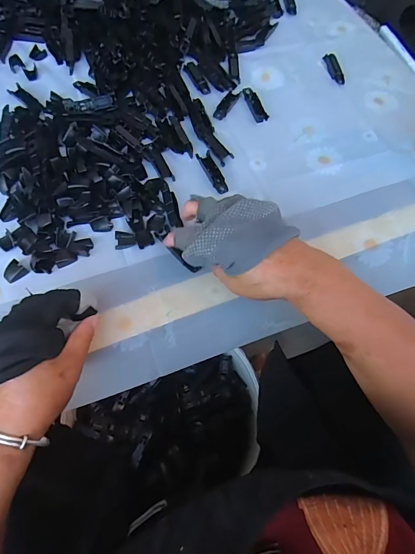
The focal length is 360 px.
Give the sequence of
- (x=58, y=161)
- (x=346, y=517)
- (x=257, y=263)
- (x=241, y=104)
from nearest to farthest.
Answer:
(x=346, y=517)
(x=257, y=263)
(x=58, y=161)
(x=241, y=104)

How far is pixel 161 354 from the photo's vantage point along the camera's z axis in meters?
0.371

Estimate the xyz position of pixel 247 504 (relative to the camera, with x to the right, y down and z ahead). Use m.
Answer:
(0.026, 0.147, 0.231)

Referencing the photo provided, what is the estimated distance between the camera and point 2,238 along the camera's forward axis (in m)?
0.394

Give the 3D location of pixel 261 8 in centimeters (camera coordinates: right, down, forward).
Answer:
(8.8, -43.6, 58.0)

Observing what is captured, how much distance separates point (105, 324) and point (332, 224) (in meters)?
0.279

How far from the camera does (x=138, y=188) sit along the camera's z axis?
0.423 metres

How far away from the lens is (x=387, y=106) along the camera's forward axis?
505 millimetres

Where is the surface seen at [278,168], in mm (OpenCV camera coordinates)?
(91, -138, 452)

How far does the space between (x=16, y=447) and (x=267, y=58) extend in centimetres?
57.9

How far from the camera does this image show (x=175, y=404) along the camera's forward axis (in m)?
0.548

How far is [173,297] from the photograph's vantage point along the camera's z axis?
0.377 meters

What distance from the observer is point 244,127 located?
484 mm

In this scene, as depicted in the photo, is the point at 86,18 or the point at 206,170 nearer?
the point at 206,170

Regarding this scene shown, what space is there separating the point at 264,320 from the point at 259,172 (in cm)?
18.9

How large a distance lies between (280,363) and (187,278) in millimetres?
185

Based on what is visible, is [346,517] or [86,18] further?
[86,18]

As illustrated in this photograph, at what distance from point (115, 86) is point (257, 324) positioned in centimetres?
37.7

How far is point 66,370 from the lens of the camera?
28.0 cm

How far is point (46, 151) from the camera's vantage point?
0.430 metres

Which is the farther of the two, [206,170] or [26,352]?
[206,170]

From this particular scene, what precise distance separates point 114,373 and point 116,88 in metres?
0.384

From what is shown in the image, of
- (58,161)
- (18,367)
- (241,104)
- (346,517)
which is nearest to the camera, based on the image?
(346,517)
